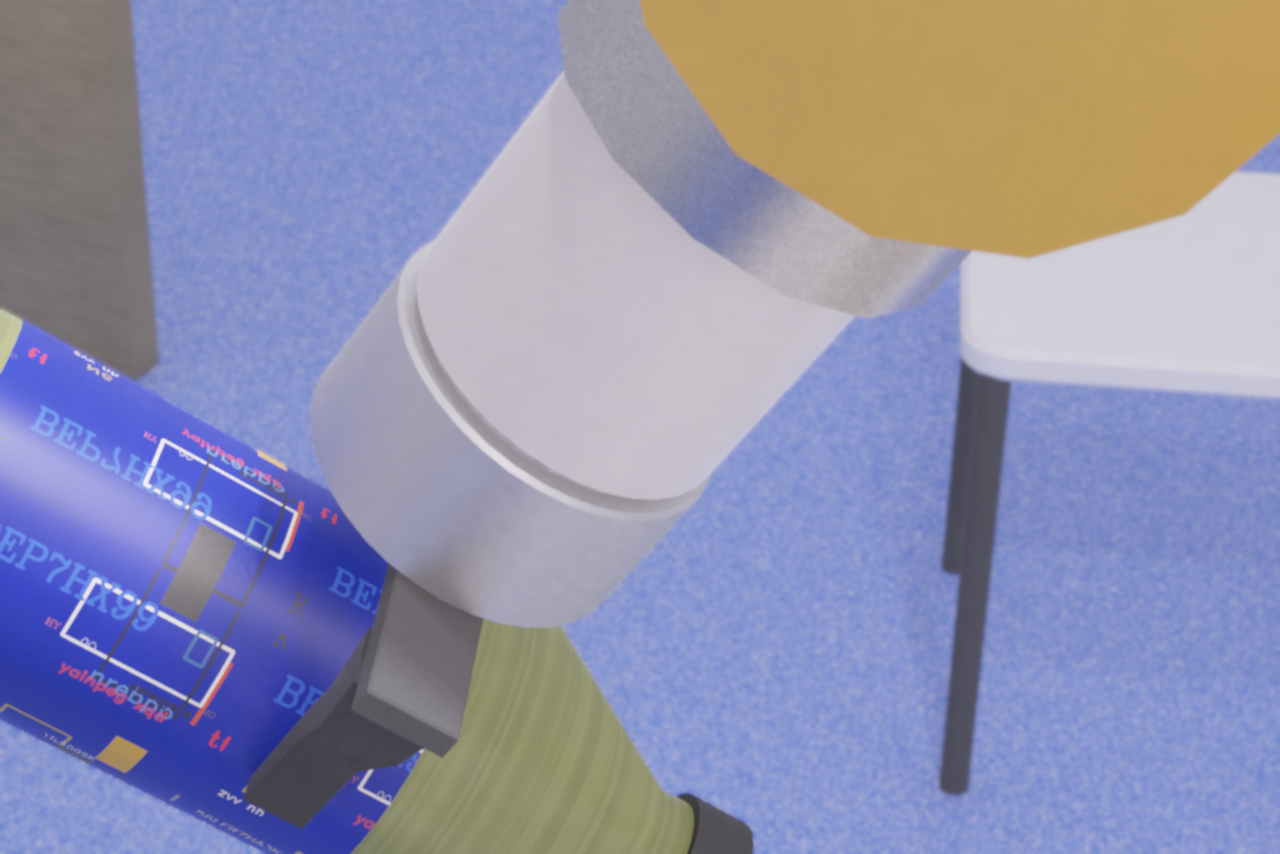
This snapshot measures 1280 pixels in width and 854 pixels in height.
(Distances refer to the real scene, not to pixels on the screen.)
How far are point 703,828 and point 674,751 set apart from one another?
188.0 cm

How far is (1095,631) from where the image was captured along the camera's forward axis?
2.554 metres

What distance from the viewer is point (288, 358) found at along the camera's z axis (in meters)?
3.034

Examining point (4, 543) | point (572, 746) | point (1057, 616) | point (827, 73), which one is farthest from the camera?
point (1057, 616)

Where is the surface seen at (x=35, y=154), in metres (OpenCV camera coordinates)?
(-0.686, -0.309, 2.871)

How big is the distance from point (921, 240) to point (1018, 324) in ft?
5.930

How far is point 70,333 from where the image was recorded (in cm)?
297.1

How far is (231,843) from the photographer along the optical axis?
222.8 cm

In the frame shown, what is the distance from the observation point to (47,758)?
2330 mm

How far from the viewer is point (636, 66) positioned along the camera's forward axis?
36.8cm

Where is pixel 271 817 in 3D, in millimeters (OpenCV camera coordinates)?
(-67, 71, 457)

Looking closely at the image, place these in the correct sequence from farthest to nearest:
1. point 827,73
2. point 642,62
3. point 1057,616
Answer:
point 1057,616
point 642,62
point 827,73

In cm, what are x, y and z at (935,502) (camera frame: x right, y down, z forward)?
(32.4, 8.3, 277.0)

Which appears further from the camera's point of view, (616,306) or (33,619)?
(33,619)

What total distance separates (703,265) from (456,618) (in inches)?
3.23

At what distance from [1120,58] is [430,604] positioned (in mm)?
158

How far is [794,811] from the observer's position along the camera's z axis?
7.498 ft

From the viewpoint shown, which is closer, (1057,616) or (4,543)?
(4,543)

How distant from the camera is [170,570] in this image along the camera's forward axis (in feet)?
1.443

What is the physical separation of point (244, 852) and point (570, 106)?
6.255 feet

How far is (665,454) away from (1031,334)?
1.737 metres

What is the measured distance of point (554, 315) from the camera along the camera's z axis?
0.391 metres
